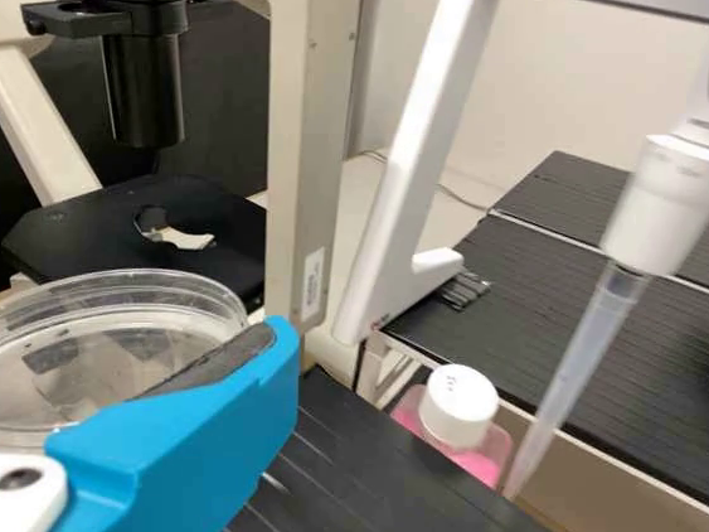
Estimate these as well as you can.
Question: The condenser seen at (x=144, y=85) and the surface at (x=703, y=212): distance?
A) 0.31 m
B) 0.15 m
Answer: A

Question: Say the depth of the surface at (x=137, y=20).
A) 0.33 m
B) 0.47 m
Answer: A

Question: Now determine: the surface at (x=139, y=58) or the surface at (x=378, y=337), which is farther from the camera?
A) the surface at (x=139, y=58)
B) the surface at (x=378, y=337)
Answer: B

